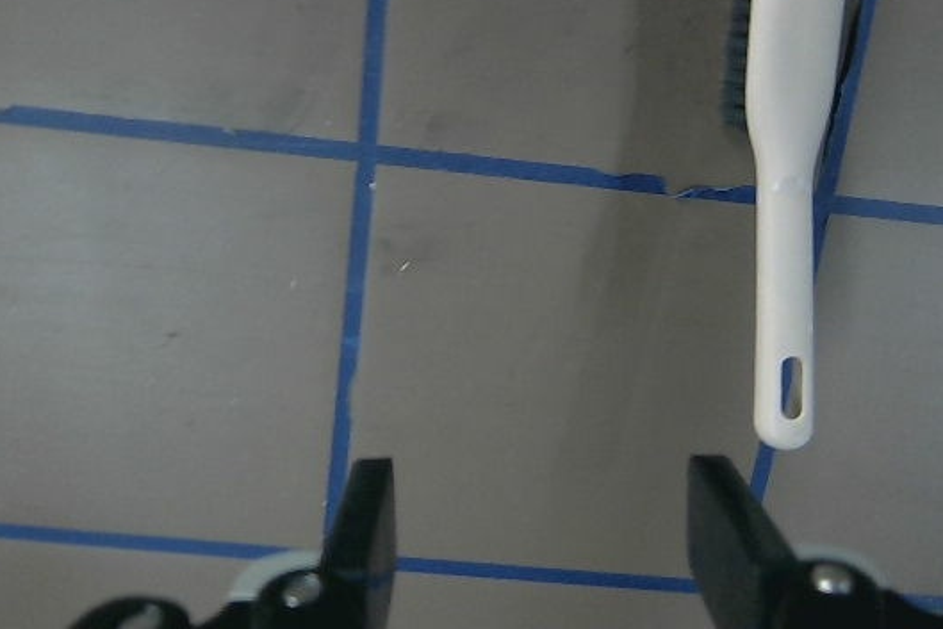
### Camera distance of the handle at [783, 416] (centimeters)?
Estimated at 37.2 cm.

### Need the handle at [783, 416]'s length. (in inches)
It's 4.7 in long.

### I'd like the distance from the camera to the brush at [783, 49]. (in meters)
About 0.357 m.

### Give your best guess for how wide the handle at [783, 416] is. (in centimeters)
I'd estimate 2.4 cm.

